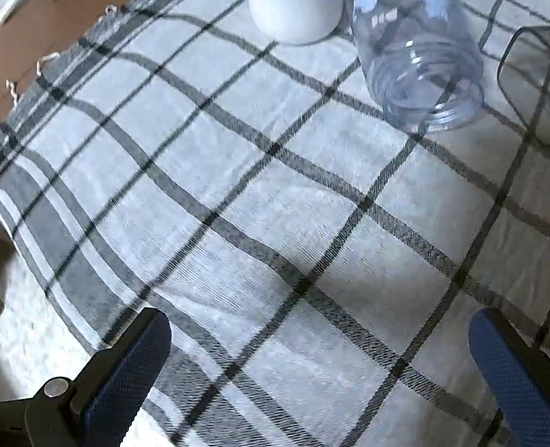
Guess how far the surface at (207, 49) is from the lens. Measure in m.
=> Roughly 0.243 m from the viewpoint.
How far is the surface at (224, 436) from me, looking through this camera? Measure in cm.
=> Roughly 14.8 cm.
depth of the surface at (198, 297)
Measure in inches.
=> Around 6.9 in.
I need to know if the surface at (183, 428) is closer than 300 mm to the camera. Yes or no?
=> yes
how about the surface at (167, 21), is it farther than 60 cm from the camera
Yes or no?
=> no
